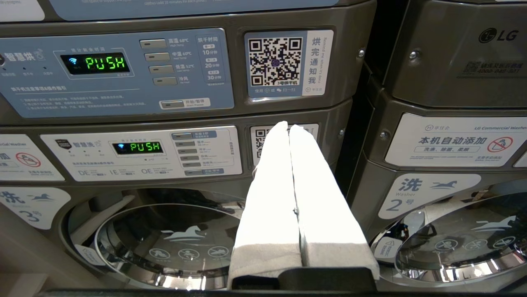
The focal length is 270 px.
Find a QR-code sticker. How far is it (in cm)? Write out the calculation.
Position in the image: (275, 53)
Endpoints: (250, 62), (301, 61)
Size in pixels = √((301 − 250)² + (62 − 61)²) = 51 px
Actual size ≈ 6.1 cm
Depth = focal length × actual size / size in pixels = 270 × 6.1 / 51 = 32.3 cm
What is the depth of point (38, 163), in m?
0.42
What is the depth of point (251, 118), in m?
0.37
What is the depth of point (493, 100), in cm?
35.3
